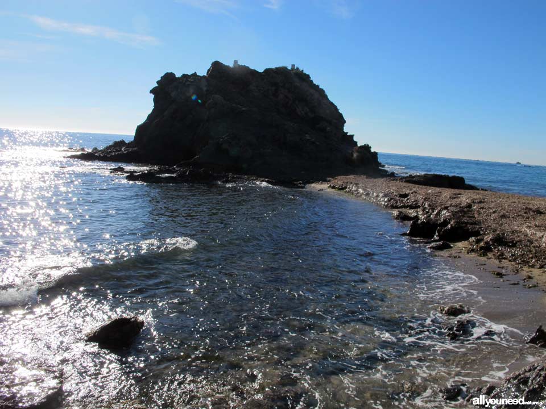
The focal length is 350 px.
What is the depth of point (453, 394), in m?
6.066
